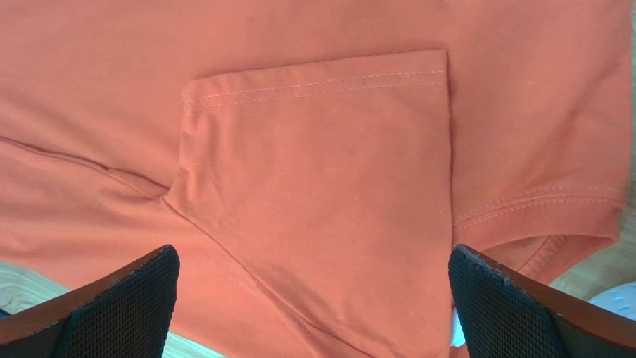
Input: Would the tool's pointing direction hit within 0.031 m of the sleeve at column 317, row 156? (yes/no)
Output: no
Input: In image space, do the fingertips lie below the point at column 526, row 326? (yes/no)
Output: no
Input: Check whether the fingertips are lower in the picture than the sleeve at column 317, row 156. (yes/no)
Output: yes
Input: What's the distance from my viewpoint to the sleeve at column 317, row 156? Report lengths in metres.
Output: 0.28 m
